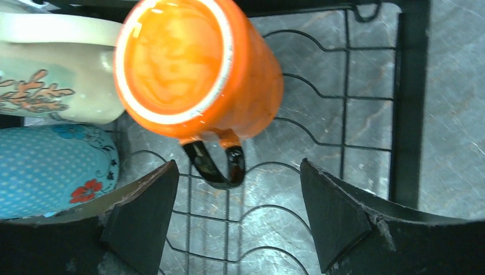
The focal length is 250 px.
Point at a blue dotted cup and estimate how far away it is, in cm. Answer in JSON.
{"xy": [51, 172], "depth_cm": 18.9}
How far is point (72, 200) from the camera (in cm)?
21.1
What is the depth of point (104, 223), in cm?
7.0
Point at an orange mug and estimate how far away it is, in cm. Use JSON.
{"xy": [194, 63], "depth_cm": 12.5}
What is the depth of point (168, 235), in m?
0.258
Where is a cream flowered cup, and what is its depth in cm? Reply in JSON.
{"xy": [51, 86], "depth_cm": 17.7}
